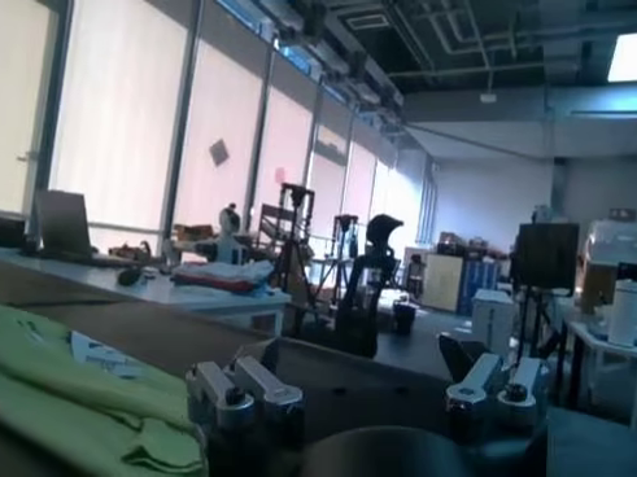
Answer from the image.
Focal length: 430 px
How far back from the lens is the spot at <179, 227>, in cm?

Roughly 455 centimetres

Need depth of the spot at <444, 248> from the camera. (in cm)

Roughly 739 centimetres

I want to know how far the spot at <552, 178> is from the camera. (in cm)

Roughly 694 centimetres

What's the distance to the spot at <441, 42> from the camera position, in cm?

Roughly 537 centimetres

